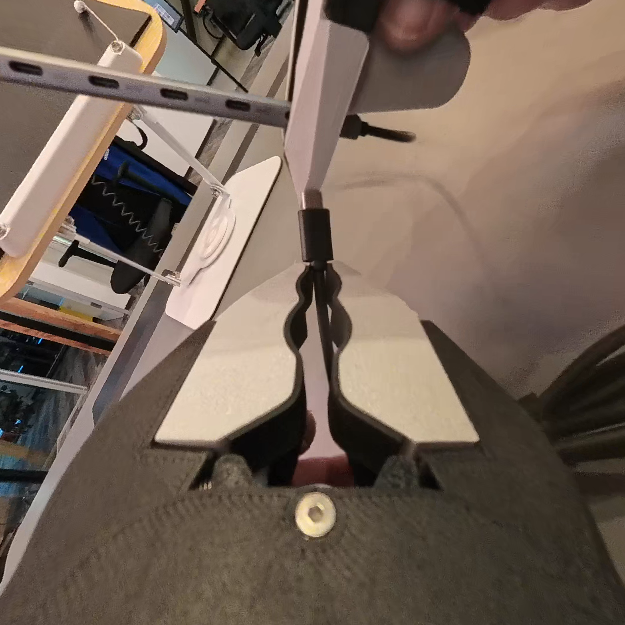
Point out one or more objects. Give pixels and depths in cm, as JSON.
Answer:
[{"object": "hub", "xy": [134, 82], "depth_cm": 10.1}]

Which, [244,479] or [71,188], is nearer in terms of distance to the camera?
[244,479]

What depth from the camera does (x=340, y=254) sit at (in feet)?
0.749

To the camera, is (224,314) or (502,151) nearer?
(224,314)

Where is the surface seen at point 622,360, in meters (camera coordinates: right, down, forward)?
(0.098, 0.014, 0.101)

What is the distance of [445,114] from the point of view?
0.201 metres

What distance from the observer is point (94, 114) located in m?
0.275

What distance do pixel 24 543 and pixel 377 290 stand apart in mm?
712

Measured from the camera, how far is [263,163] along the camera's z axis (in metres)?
0.401

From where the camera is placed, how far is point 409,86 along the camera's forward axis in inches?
4.13

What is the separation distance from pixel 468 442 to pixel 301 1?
15.2 centimetres

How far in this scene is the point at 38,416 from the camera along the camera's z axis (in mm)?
5110

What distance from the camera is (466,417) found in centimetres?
6.8

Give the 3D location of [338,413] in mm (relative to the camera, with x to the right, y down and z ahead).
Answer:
(6, 22, 73)

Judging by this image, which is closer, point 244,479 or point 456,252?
point 244,479

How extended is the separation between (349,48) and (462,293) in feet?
0.359

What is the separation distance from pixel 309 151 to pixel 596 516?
145mm

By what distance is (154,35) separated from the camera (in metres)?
0.300
